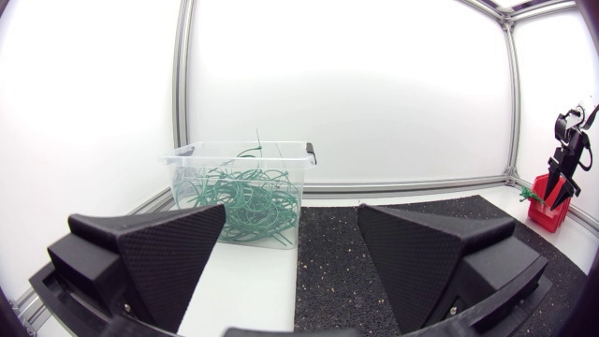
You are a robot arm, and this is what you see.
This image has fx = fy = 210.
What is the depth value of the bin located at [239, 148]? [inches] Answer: 18.9 inches or so.
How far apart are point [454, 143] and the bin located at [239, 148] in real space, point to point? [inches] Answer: ~28.2 inches
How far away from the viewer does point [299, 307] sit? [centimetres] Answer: 21.4 centimetres.
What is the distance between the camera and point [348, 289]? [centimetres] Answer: Its depth is about 24.1 centimetres.
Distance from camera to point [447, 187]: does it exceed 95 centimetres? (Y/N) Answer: N
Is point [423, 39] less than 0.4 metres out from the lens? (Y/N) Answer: N
